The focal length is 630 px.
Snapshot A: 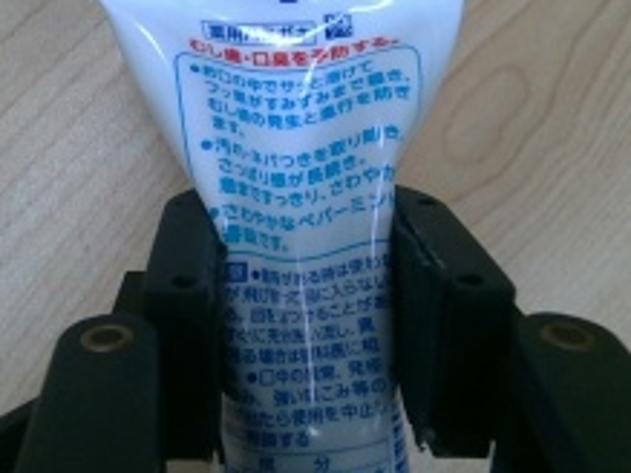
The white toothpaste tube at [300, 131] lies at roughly 3.4 in from the camera.
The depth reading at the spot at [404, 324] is 3.5 in.
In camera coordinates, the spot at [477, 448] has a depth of 3.3 in.
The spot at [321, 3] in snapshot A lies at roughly 3.3 in from the camera.
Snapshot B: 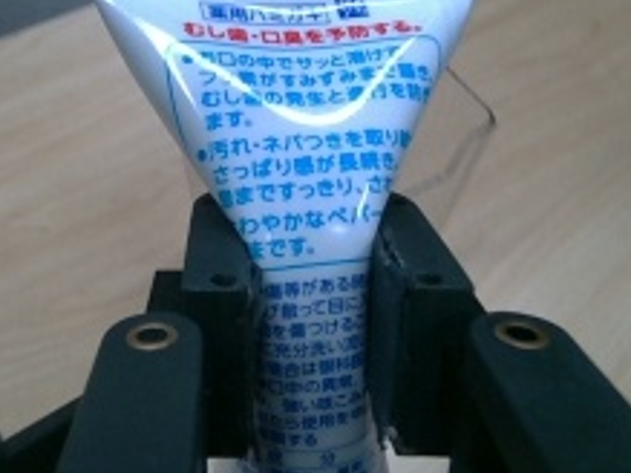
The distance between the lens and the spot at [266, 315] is 3.6 in.
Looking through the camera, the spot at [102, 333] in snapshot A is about 2.8 in away.
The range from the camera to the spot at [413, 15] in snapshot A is 3.5 in.
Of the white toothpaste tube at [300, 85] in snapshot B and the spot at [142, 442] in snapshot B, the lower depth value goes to the spot at [142, 442] in snapshot B.
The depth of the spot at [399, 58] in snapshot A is 3.5 in.
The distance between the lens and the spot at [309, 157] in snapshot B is 3.6 in.
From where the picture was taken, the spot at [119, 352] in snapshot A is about 2.6 in away.
